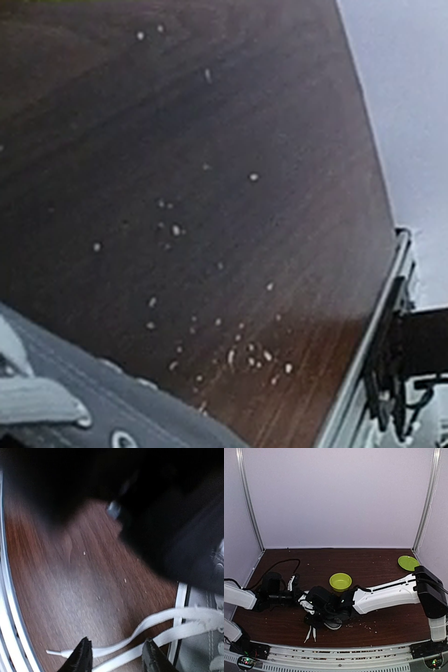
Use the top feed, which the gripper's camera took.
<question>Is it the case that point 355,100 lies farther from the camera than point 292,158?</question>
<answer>Yes.</answer>
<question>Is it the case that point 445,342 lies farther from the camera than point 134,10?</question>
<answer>Yes.</answer>
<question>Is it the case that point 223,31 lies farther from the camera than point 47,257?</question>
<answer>Yes.</answer>
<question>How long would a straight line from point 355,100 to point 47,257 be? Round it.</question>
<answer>20 in.</answer>
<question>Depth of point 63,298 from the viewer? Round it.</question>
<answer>9 in.</answer>
